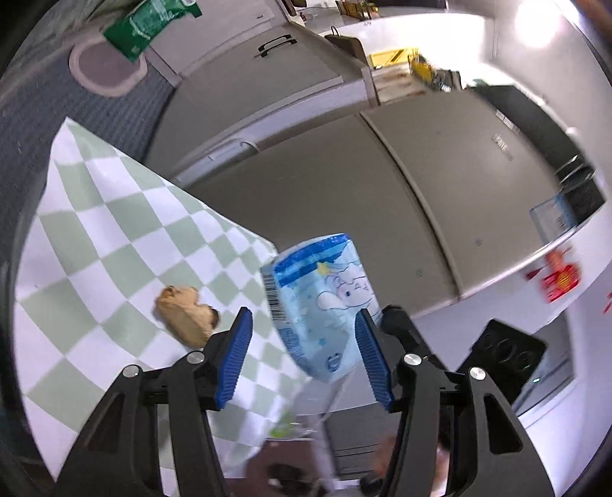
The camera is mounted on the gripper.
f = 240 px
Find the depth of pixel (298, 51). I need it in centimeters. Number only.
51.8
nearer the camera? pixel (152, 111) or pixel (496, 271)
pixel (496, 271)
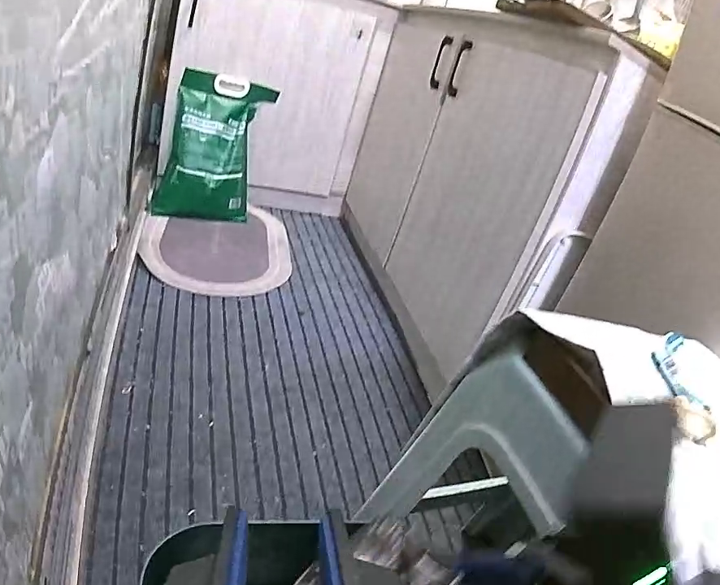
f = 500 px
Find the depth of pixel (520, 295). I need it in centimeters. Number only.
78.0
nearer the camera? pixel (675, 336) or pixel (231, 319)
pixel (675, 336)
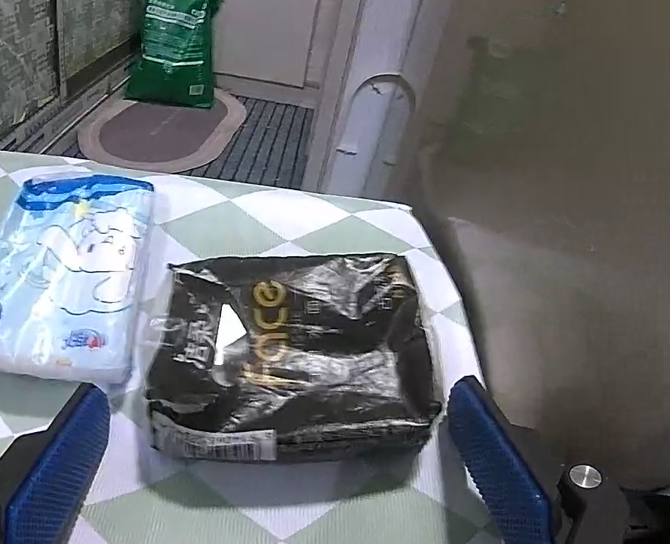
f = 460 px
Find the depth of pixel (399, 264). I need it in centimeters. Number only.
13.5
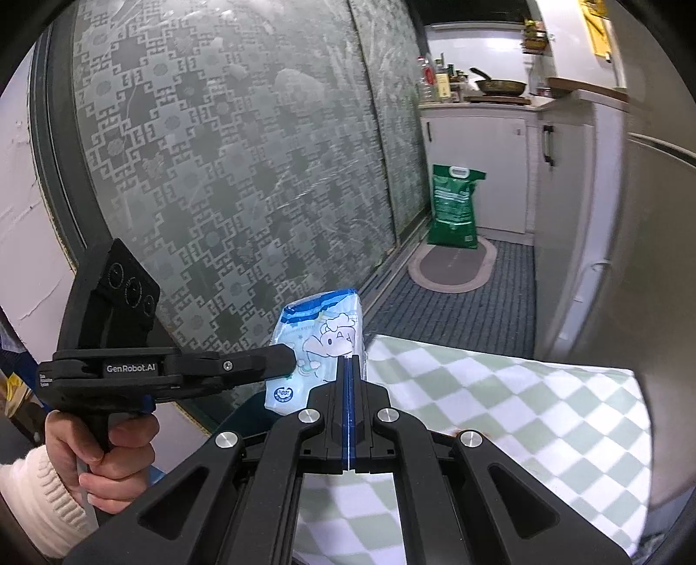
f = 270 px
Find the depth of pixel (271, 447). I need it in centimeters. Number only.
6.4
